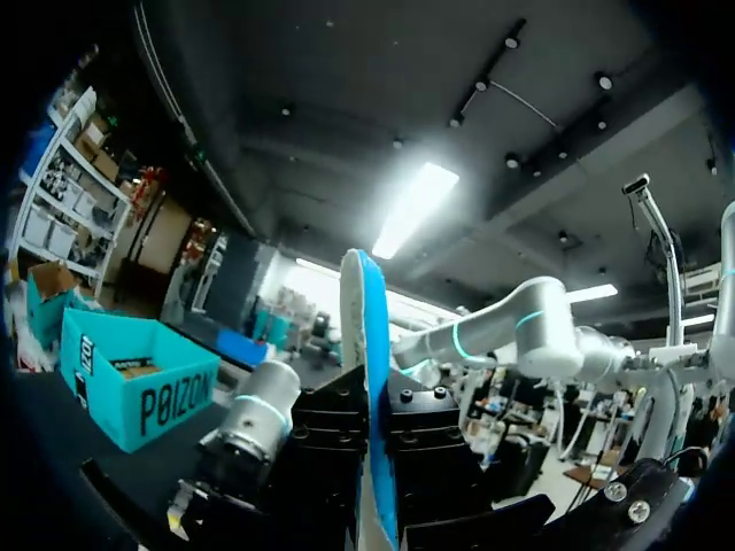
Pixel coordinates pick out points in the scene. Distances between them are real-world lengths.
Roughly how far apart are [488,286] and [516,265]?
152.1 cm

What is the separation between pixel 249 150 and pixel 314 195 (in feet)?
5.337

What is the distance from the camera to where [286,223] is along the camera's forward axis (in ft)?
20.025

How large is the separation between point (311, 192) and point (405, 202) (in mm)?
2689

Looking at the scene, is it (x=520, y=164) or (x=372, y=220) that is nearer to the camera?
(x=520, y=164)

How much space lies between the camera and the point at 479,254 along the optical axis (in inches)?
174.97

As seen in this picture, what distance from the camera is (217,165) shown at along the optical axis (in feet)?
9.564

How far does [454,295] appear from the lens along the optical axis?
631.3cm

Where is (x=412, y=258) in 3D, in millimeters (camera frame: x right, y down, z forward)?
(822, -617, 5759)

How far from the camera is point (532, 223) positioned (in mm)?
3205

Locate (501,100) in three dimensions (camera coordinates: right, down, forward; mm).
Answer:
(1142, -1717, 1551)

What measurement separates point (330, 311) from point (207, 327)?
17.556 ft

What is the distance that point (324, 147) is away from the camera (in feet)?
9.024

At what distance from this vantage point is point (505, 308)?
457 millimetres

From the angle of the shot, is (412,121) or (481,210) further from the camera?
(481,210)

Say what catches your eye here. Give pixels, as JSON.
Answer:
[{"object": "insole", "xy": [370, 346]}, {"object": "teal shoebox", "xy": [139, 385]}]

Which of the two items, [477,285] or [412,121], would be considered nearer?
[412,121]

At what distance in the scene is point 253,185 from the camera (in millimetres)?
3967
